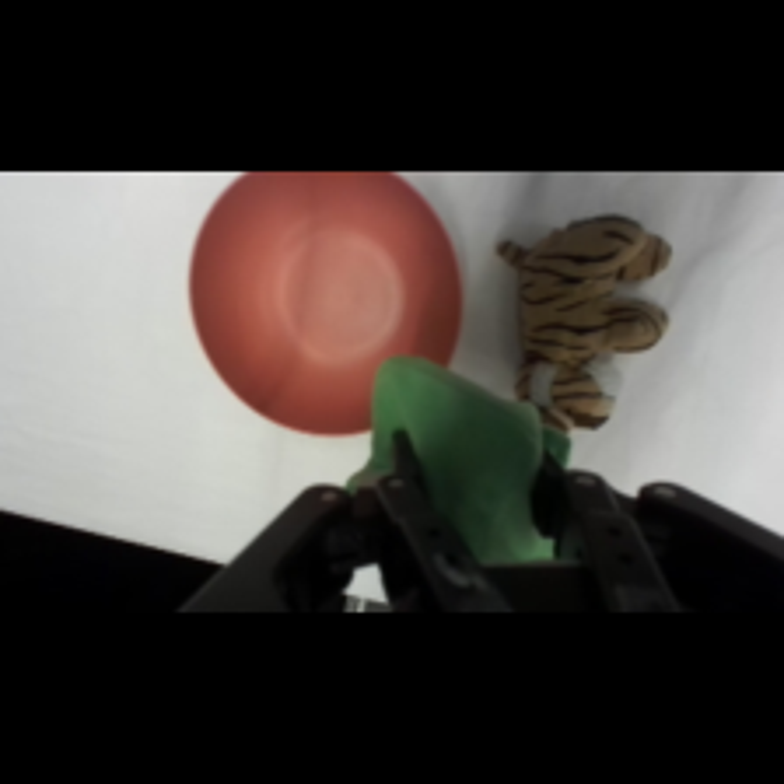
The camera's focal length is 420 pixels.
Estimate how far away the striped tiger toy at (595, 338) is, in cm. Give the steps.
Real span ≈ 12.0 cm
Opposite edges: (580, 222), (605, 416)
Span in the image = √((605 - 580)² + (416 - 222)²) = 196 px
Depth = focal length · real span / span in the image = 420 · 12.0 / 196 = 25.7 cm
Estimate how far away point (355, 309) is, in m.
0.320
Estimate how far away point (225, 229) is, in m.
0.271
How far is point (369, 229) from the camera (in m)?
0.298
